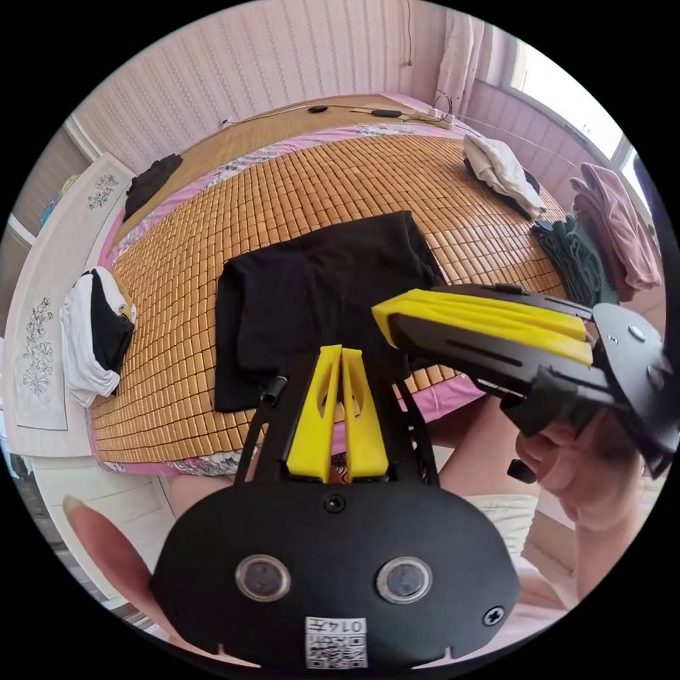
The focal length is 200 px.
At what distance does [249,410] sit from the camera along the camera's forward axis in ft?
0.997

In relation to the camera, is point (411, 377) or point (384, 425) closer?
point (384, 425)

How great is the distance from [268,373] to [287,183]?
0.503 meters

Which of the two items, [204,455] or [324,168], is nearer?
[204,455]

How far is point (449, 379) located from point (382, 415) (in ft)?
0.873

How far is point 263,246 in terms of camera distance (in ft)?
1.248

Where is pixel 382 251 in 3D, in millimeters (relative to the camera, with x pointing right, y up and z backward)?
(68, 163, -311)

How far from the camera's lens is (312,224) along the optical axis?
15.20 inches

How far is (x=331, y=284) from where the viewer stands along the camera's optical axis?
1.046 ft

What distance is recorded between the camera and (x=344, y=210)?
387mm

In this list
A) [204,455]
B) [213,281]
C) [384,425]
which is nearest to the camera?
[384,425]

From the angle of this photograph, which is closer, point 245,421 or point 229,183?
point 245,421

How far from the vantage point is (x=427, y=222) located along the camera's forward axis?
36.2 cm

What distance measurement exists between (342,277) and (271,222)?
0.253m

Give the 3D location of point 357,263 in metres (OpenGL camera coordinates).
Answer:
(0.024, 0.140, -0.318)

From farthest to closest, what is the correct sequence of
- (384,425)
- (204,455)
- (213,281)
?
(213,281), (204,455), (384,425)

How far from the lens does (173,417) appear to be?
1.001 feet

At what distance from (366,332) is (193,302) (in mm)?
377

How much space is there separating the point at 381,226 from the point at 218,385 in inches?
16.14

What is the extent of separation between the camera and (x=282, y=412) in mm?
76

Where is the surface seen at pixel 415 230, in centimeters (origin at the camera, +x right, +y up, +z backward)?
(14.5, 23.2, -34.3)

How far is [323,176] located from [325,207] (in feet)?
0.464

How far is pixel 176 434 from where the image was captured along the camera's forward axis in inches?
11.66
